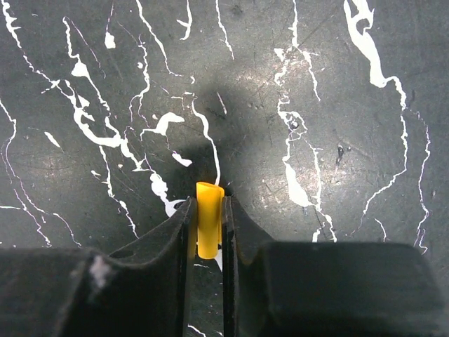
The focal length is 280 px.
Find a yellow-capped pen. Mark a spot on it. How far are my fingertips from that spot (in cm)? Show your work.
Where the fingertips would meet: pixel (209, 202), depth ≈ 14.9 cm
Yellow-capped pen: pixel (209, 194), depth ≈ 14.3 cm
Ahead = object depth − fingertip depth = 14.3 − 14.9 = -0.6 cm
Right of the fingertips ≈ 0.0 cm
Down from the fingertips ≈ -0.4 cm
Straight-line distance = √(ahead² + right² + down²) = √((-0.6)² + 0.0² + (-0.4)²) = 0.7 cm
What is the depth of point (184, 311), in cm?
8.2
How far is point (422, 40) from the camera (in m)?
0.135
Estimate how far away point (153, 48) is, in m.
0.135
